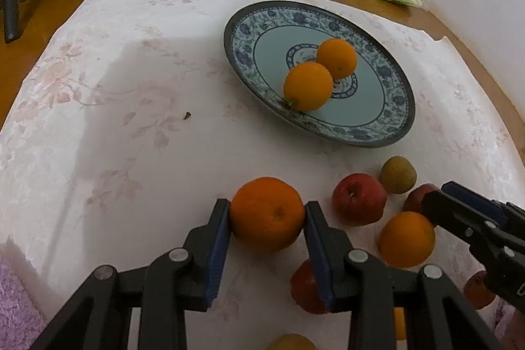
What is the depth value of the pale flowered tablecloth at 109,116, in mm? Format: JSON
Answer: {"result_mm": 139}
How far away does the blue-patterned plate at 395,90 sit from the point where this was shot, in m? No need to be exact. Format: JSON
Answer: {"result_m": 0.22}
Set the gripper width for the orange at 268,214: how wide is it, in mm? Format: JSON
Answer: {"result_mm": 34}
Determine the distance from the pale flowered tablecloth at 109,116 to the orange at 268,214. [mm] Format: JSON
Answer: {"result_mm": 115}
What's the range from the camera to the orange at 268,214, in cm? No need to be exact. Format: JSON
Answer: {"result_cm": 10}
